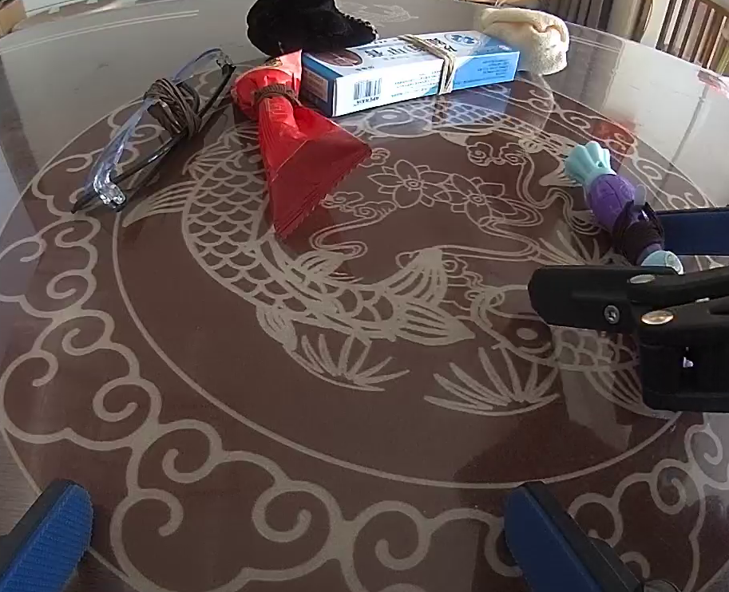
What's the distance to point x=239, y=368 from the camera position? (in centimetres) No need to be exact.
I'd say 13 centimetres.
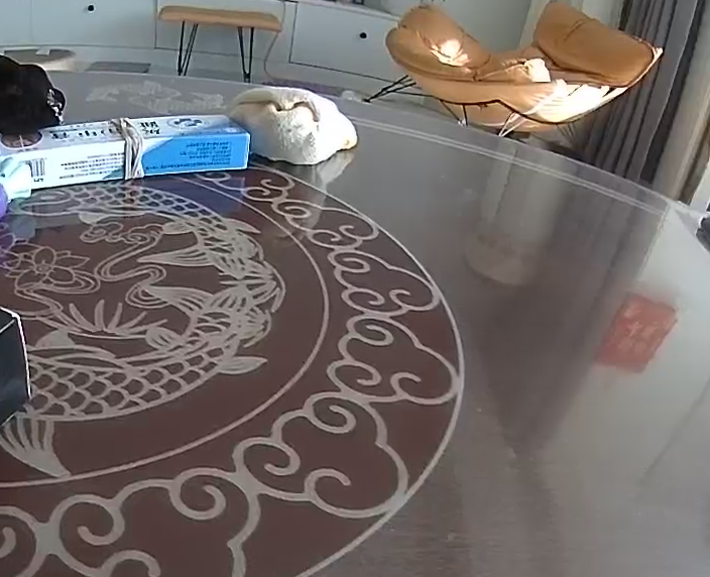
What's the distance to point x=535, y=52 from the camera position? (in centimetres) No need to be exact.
I'd say 216 centimetres.
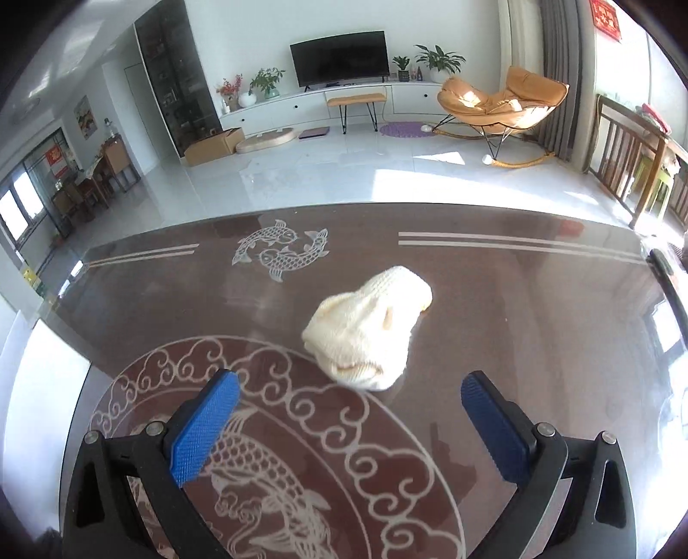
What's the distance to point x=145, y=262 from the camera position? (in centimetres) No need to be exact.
I'd say 32 centimetres.
